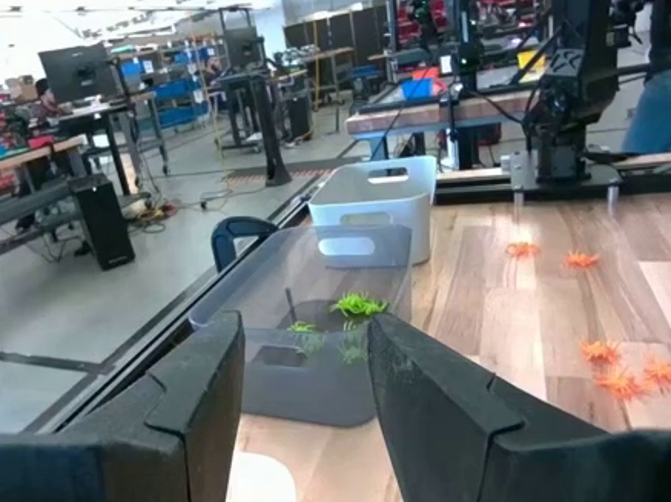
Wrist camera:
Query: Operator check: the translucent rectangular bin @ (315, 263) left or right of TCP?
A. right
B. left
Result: A
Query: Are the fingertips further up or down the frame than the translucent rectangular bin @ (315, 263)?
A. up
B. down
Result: B
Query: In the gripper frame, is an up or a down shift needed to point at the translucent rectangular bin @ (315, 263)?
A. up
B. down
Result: B
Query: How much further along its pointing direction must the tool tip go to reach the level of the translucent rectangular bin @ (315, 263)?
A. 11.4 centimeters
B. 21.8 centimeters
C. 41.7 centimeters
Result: C
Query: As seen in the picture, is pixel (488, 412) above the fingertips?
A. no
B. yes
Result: A
